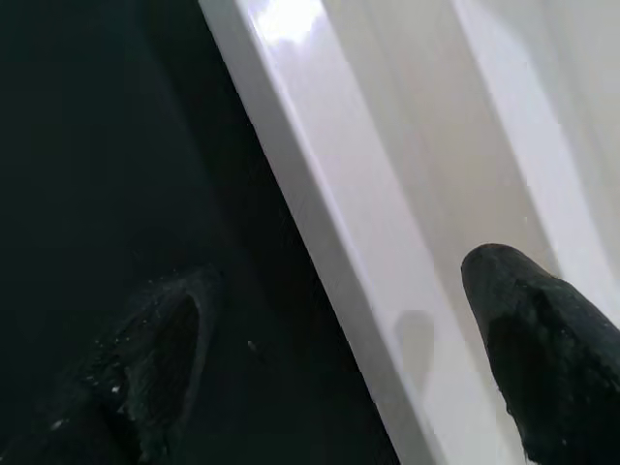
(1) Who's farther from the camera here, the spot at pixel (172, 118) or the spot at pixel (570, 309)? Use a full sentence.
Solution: Of the spot at pixel (172, 118) and the spot at pixel (570, 309), the one farther from the camera is the spot at pixel (172, 118).
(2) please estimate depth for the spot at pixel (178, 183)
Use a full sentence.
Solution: From the viewpoint of this photo, the spot at pixel (178, 183) is 12.4 cm away.
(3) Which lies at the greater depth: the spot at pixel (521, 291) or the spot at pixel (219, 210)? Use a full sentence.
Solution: Between the spot at pixel (219, 210) and the spot at pixel (521, 291), the one that lies farther from the camera is the spot at pixel (219, 210).
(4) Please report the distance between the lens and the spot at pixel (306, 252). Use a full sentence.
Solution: The photo places the spot at pixel (306, 252) at a depth of 13.1 cm.
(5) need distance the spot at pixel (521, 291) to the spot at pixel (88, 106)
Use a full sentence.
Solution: The distance separating the spot at pixel (521, 291) and the spot at pixel (88, 106) is roughly 12.6 cm.
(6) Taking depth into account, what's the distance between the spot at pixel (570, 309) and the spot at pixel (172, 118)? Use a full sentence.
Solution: The 3D distance between the spot at pixel (570, 309) and the spot at pixel (172, 118) comes to 11.7 cm.
